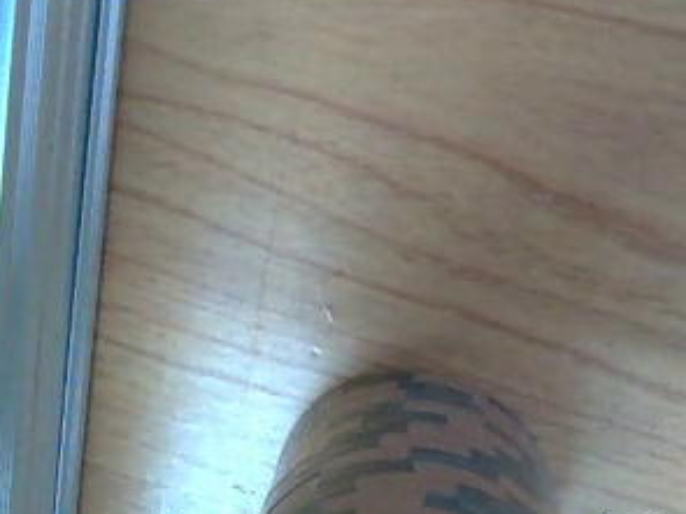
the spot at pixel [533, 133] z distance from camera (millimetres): 116
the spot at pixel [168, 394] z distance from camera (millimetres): 134
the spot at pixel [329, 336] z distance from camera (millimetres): 127
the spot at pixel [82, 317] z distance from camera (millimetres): 126
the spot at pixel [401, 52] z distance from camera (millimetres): 116
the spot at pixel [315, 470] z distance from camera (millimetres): 102
